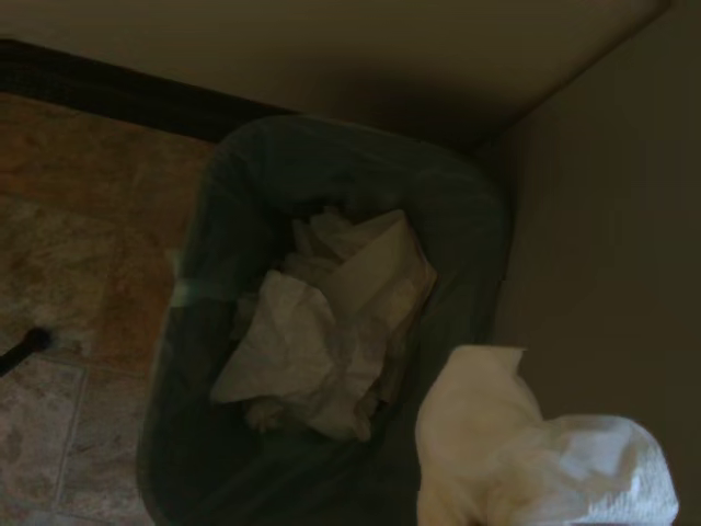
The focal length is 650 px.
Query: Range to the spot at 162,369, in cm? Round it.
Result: Roughly 54 centimeters from the viewpoint.
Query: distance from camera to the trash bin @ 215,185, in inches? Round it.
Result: 22 inches from the camera.
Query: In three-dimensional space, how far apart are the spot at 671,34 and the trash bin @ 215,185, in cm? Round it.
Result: Somewhere around 36 centimeters.
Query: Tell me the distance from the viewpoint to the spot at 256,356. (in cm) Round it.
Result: Depth: 66 centimeters.
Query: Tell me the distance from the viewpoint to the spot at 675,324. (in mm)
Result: It's roughly 333 millimeters from the lens.
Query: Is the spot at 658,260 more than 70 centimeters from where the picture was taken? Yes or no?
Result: no
